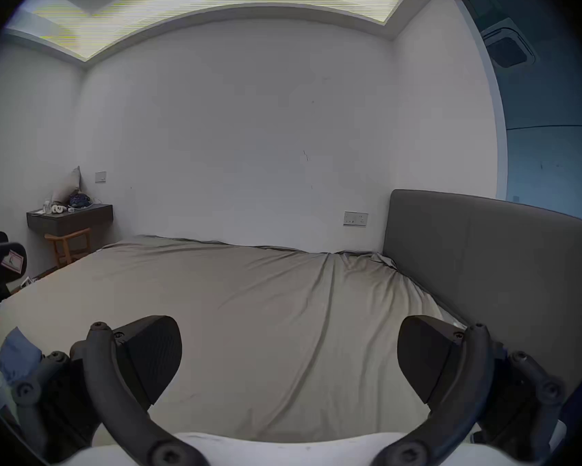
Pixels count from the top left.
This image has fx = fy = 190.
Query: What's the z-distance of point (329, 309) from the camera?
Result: about 0.69m
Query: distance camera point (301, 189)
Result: about 1.27m
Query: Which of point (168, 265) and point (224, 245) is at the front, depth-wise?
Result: point (168, 265)
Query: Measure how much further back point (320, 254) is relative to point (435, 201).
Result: about 0.52m
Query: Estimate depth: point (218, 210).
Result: about 1.28m
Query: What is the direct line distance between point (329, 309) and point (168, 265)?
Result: about 0.82m
